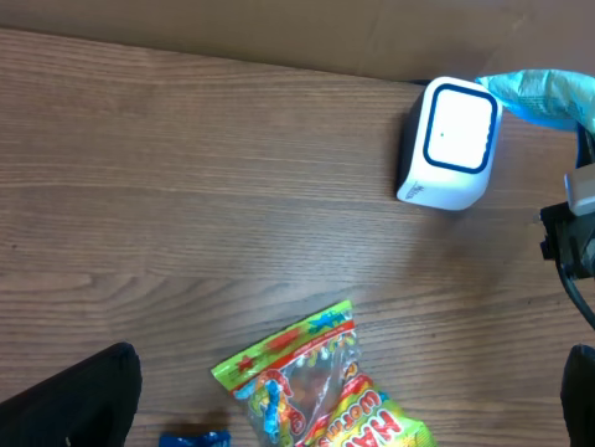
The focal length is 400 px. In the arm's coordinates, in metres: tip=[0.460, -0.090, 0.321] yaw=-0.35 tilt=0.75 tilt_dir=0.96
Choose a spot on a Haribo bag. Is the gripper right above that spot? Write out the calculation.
Haribo bag: pixel (315, 404)
Spot straight below the gripper: (268, 342)
Offset right in the image: about 0.042 m
Offset up in the image: about -0.052 m
Image right, in the arm's axes = (cos(yaw), sin(yaw)) = (cos(-0.35), sin(-0.35)) = (0.939, -0.343)
Image up, in the arm's axes = (-sin(yaw), cos(yaw)) = (0.343, 0.939)
Move = offset right * image right + offset up * image up = 0.042 * (0.939, -0.343) + (-0.052) * (0.343, 0.939) = (0.022, -0.063) m
New position = tip + move = (0.460, -0.090) + (0.022, -0.063) = (0.482, -0.153) m
Distance to move = sqrt(0.022^2 + (-0.063)^2) = 0.067 m
Lined up (within 0.02 m)? 0.067 >= 0.02, so no
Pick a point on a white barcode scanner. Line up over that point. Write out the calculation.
White barcode scanner: pixel (448, 144)
Spot straight below the gripper: (268, 342)
Offset right in the image: about 0.167 m
Offset up in the image: about 0.199 m
Image right, in the arm's axes = (cos(yaw), sin(yaw)) = (cos(-0.35), sin(-0.35)) = (0.939, -0.343)
Image up, in the arm's axes = (-sin(yaw), cos(yaw)) = (0.343, 0.939)
Move = offset right * image right + offset up * image up = 0.167 * (0.939, -0.343) + 0.199 * (0.343, 0.939) = (0.225, 0.130) m
New position = tip + move = (0.460, -0.090) + (0.225, 0.130) = (0.685, 0.040) m
Distance to move = sqrt(0.225^2 + 0.130^2) = 0.260 m
Already lined up (within 0.02 m)? 0.260 >= 0.02, so no
